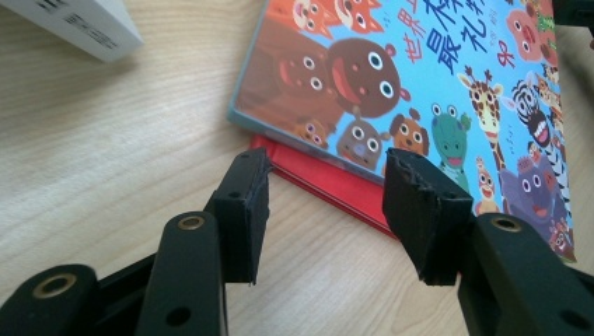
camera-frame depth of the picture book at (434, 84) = 183 mm.
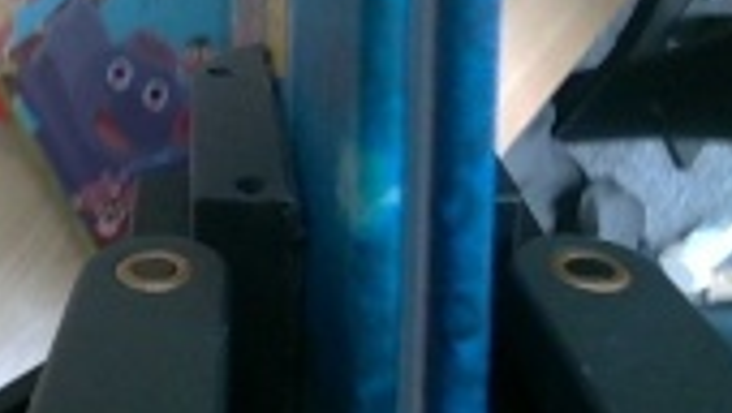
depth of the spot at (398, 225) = 67 mm.
